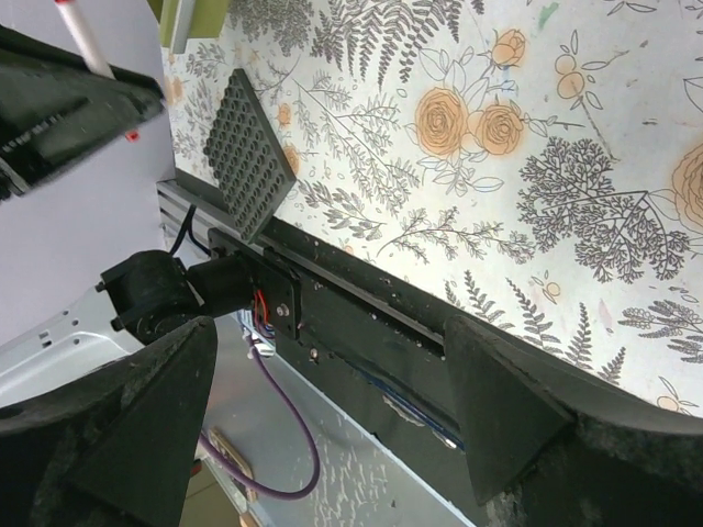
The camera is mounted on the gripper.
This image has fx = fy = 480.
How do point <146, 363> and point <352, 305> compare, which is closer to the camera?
point <146, 363>
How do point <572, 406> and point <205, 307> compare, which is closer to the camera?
point <572, 406>
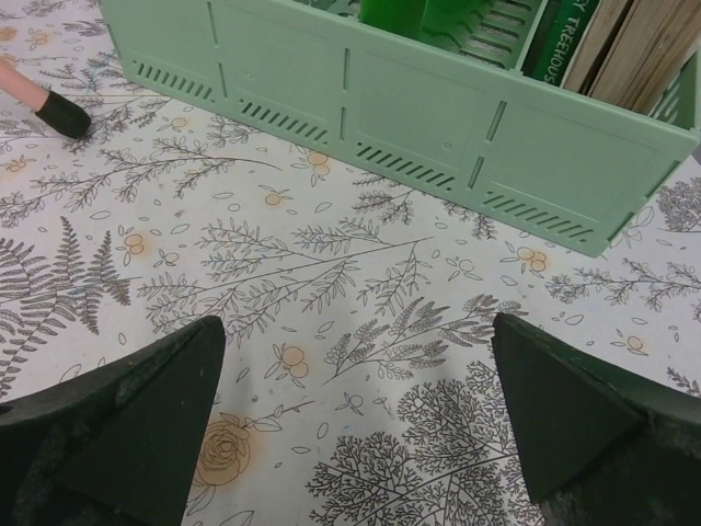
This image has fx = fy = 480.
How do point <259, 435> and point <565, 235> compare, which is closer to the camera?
point <259, 435>
